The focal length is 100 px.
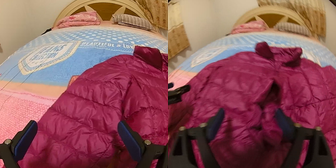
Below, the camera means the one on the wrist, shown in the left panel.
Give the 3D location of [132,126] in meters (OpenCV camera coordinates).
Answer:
(0.075, 0.064, 0.126)

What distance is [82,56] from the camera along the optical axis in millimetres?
358

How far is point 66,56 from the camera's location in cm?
37.6

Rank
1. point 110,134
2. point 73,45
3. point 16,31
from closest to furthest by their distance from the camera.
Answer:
point 110,134, point 73,45, point 16,31

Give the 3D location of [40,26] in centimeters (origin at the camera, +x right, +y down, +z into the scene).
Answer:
(-82.6, -118.9, 156.0)

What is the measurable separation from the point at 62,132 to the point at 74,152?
3.8 cm

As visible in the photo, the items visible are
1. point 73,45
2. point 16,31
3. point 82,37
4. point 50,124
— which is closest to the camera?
point 50,124

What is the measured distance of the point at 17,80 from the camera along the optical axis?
297 millimetres

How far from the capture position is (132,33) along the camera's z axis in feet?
2.25

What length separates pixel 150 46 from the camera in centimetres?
45.4

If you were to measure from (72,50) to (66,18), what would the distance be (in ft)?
3.14

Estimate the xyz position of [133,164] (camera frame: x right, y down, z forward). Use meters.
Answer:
(0.068, 0.102, 0.082)

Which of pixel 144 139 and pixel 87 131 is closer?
pixel 144 139

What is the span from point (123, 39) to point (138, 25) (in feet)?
2.60

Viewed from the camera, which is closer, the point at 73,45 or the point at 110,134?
the point at 110,134

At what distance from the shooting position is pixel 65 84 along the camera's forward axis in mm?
257

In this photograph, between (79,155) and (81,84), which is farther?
(81,84)

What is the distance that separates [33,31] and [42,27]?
0.730ft

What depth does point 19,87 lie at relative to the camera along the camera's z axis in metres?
0.27

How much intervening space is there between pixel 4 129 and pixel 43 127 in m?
0.12

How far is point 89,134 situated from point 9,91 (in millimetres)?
289

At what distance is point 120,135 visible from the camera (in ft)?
0.30

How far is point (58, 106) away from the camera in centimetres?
17.5
